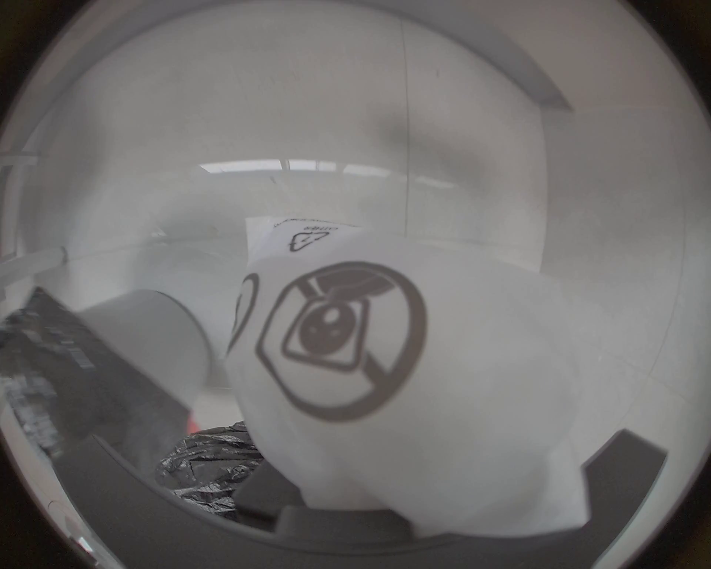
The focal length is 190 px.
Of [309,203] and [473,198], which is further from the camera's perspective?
[473,198]

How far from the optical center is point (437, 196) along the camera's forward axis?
282mm

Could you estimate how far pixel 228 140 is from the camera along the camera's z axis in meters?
0.18

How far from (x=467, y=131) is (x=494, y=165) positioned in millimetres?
93

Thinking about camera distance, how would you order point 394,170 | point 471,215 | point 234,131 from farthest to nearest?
point 471,215, point 394,170, point 234,131

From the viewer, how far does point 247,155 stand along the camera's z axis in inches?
7.67

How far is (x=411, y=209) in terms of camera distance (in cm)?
27.6

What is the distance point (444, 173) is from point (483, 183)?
10.4cm

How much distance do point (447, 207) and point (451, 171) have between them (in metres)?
0.06

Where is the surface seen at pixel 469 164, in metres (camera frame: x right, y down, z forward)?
(0.208, -0.216, 0.284)

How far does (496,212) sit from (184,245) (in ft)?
1.77

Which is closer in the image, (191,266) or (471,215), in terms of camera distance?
(191,266)

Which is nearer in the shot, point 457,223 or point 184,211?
point 184,211

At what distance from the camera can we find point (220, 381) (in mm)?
275

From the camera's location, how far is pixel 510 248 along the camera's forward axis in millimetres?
368

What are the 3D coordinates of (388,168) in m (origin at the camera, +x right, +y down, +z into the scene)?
(0.048, -0.165, 0.249)

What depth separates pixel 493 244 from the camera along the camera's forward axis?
34.6 cm

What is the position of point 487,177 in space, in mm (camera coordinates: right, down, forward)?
(260, -208, 302)

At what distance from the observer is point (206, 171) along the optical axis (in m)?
0.18

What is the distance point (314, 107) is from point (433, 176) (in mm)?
204

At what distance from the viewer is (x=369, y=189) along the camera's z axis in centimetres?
25.0

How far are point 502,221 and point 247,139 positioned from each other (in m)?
0.48

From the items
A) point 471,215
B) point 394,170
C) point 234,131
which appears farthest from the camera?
point 471,215
